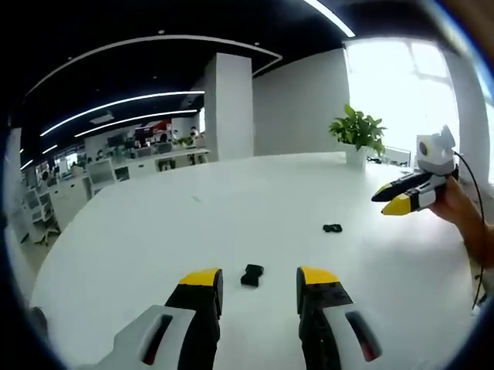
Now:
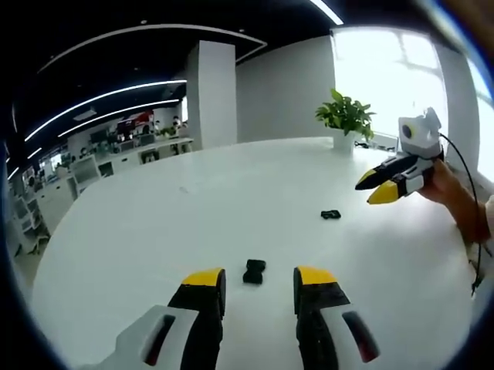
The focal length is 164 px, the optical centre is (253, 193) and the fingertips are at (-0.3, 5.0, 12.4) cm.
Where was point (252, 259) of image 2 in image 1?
[252, 265]
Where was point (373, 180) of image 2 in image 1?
[389, 193]
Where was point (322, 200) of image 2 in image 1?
[329, 214]
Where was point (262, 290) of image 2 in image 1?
[258, 292]
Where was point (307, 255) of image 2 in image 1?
[309, 262]
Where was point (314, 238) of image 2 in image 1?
[317, 249]
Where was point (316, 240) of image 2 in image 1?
[319, 250]
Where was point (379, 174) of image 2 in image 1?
[394, 188]
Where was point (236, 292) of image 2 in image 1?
[234, 293]
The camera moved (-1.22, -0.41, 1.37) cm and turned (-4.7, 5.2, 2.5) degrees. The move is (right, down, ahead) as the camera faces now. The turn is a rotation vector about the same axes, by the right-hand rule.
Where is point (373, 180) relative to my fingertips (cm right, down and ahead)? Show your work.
In image 1: (389, 193)
Lens distortion: too large to triangulate
Depth ~ 22.1 cm
Right of the camera ~ 20.3 cm
Down from the camera ~ -2.1 cm
Offset = (right, down, depth) - fingertips = (20.3, -2.1, 22.1) - (-0.3, 5.0, 12.4) = (20.6, -7.1, 9.7) cm
Between the fingers? no
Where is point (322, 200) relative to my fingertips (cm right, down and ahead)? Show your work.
In image 1: (329, 214)
Lens distortion: too large to triangulate
Depth ~ 29.5 cm
Right of the camera ~ 13.1 cm
Down from the camera ~ 1.5 cm
Offset = (right, down, depth) - fingertips = (13.1, 1.5, 29.5) - (-0.3, 5.0, 12.4) = (13.4, -3.5, 17.1) cm
Between the fingers? no
